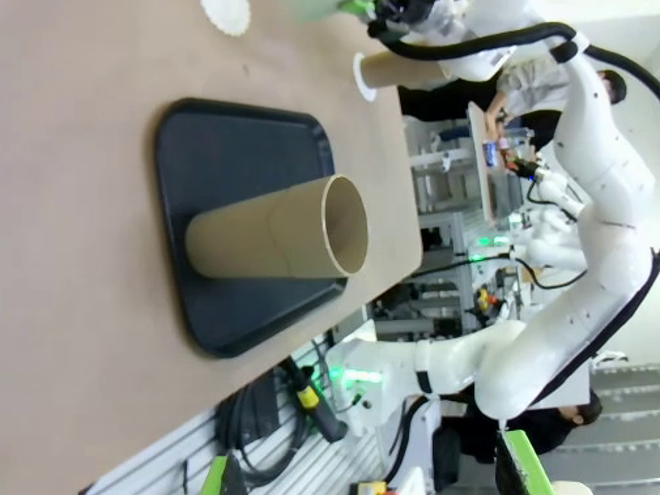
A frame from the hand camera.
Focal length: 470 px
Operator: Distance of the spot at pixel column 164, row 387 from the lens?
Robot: 0.398 metres
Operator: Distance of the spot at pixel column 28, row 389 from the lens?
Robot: 0.281 metres
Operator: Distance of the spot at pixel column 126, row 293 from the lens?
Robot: 0.376 metres
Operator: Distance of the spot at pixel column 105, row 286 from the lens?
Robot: 0.358 metres
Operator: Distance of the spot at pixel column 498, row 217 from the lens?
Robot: 2.210 metres
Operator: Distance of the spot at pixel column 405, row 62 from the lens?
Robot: 0.819 metres
